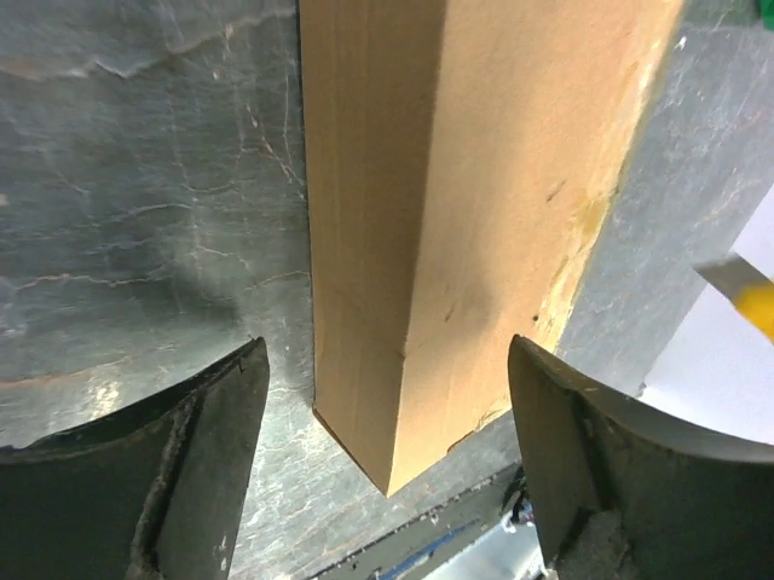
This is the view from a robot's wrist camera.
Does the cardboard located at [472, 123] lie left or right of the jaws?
Right
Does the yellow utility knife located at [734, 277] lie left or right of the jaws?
Right
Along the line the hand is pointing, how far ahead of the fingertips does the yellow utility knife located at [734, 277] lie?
2.2 in
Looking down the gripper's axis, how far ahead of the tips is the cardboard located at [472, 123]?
0.3 in
